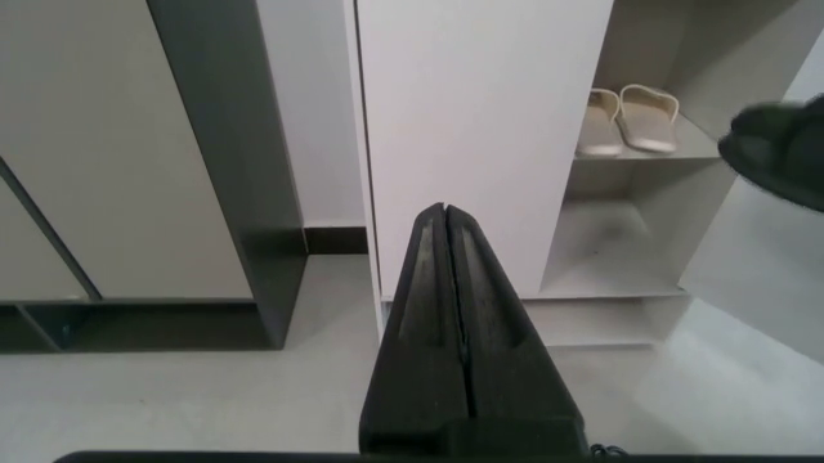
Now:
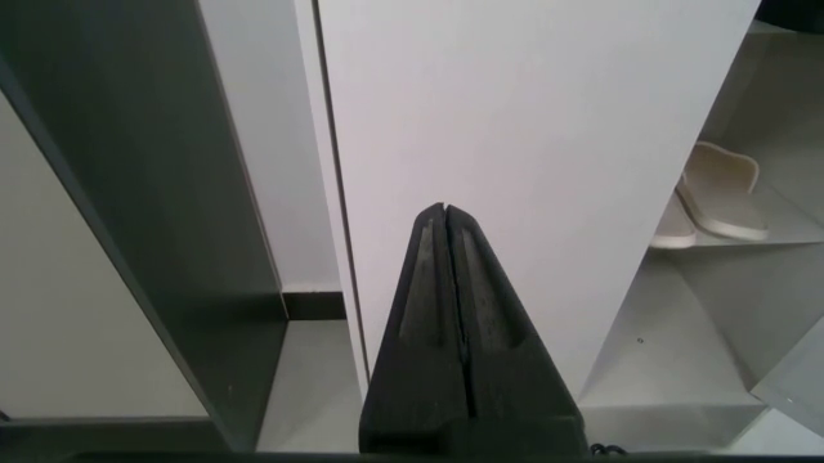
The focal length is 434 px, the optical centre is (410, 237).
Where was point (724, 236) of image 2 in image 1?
[644, 149]
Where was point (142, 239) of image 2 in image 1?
[218, 142]
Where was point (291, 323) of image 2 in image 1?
[310, 257]
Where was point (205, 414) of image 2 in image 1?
[251, 299]
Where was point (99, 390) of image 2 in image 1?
[173, 272]
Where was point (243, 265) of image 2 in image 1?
[278, 191]
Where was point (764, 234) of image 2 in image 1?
[673, 146]
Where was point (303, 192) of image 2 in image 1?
[324, 135]
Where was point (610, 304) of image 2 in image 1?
[558, 193]
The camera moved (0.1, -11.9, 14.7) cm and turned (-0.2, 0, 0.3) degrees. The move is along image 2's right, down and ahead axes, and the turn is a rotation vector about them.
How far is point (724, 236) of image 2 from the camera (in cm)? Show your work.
Same point in image 1: (644, 149)
Lens distortion: small
With the camera's turn undone = (644, 149) rotated by (0.2, 0, -0.3) degrees = (644, 146)
Shift in y = 146 − 236 = -90 px
Pixels from centre = 146 − 237 = -91 px
Depth = (focal length × move down − pixels from centre × move ahead) / shift = (434 × (-11.9) − (-91) × 14.7) / (-90) = (-5164.6 − (-1337.7)) / (-90) = -3826.9 / (-90) = 42.5 cm
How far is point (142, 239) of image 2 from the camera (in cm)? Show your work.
Same point in image 1: (218, 142)
Lens distortion: small
With the camera's turn undone = (218, 142) rotated by (0.2, 0, -0.3) degrees = (217, 141)
Shift in y = 141 − 239 = -98 px
Pixels from centre = 141 − 237 = -96 px
Depth = (focal length × move down − pixels from centre × move ahead) / shift = (434 × (-11.9) − (-96) × 14.7) / (-98) = (-5164.6 − (-1411.2)) / (-98) = -3753.4 / (-98) = 38.3 cm
